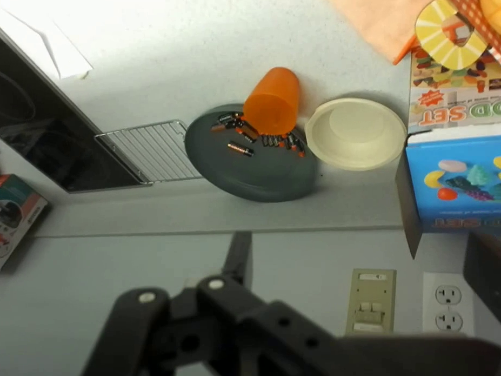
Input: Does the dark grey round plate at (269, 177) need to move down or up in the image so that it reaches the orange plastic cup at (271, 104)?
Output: Up.
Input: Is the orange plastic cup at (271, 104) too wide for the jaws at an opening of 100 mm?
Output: No.
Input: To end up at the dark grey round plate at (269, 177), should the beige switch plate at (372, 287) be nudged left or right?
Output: Left.
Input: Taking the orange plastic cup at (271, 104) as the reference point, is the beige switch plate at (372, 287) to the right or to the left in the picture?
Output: Right.
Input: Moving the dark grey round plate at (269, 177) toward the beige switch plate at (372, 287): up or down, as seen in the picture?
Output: Down.
